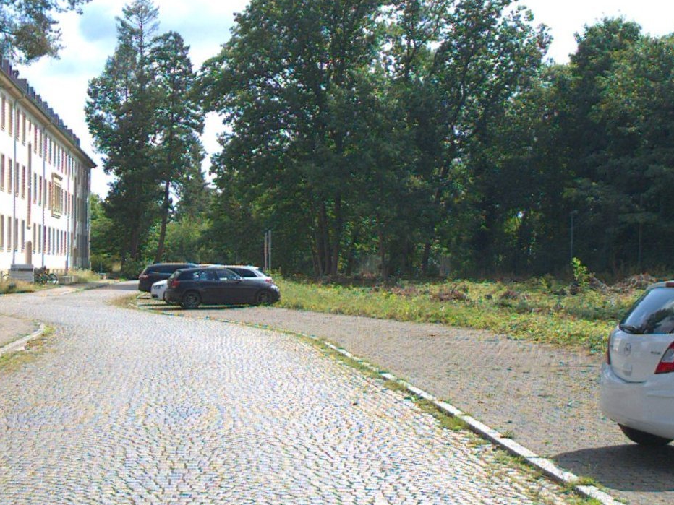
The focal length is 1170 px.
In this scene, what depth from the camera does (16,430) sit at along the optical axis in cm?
1082

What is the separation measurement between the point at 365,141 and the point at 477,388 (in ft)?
209

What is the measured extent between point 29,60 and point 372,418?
1132 inches

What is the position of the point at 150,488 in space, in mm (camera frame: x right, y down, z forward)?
(-1313, 1585, 8135)

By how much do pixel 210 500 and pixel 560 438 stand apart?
4732 millimetres

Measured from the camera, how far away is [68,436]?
34.4 feet

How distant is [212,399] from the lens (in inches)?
531

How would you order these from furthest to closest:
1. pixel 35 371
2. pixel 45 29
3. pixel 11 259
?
pixel 11 259 > pixel 45 29 > pixel 35 371

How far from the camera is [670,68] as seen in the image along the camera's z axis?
76619 mm

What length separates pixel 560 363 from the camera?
19.6 meters

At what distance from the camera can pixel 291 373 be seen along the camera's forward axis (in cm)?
1755

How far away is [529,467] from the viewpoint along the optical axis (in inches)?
394

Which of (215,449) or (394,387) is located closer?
(215,449)

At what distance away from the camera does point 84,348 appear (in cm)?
2146

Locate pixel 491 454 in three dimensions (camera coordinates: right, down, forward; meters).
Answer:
(1.37, 1.71, 10.55)

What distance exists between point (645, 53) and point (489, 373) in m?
64.5

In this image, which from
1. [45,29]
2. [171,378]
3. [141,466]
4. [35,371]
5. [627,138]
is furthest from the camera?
[627,138]

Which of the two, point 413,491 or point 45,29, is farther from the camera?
point 45,29

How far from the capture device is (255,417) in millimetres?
12004

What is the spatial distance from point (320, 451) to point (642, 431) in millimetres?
2647

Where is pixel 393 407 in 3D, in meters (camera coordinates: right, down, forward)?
(0.65, 1.72, 13.72)

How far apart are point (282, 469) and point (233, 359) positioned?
1052cm

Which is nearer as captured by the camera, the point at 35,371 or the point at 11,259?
the point at 35,371
